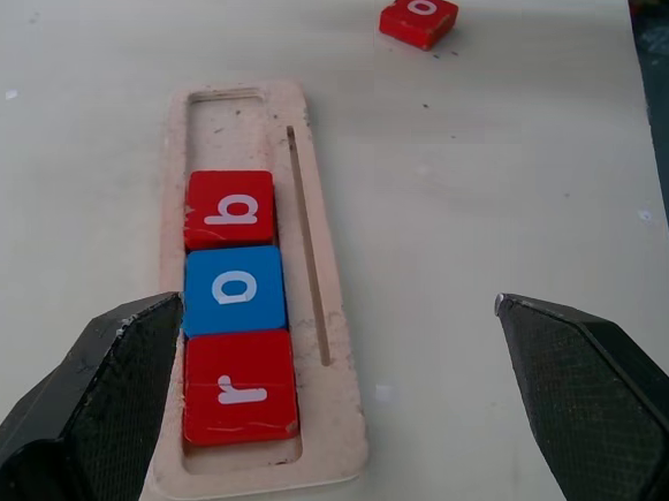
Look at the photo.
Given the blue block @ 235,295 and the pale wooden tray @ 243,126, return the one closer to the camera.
the blue block
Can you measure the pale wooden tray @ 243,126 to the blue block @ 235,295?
around 8.9 cm
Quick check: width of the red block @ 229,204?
around 3.2 cm
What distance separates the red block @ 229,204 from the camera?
around 16.6 cm
